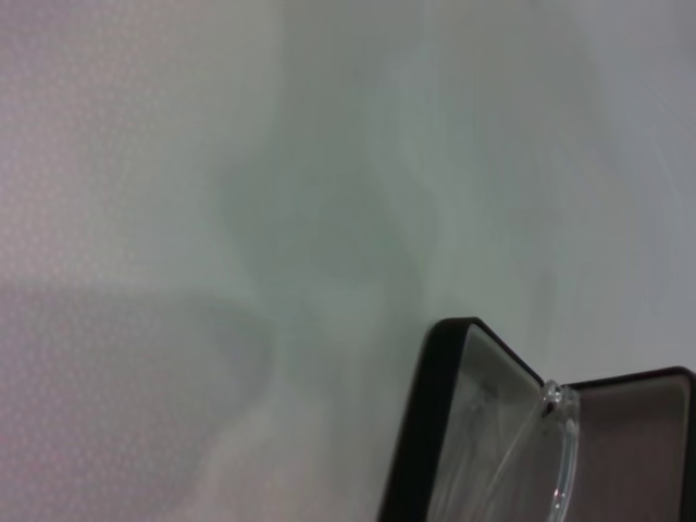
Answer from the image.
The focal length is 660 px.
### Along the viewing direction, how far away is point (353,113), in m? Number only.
0.192

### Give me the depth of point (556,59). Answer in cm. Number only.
31.5

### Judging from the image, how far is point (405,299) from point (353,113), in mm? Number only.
60

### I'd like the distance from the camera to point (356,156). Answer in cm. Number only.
19.2

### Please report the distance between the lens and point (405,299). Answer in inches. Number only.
8.2

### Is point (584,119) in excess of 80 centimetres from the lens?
No

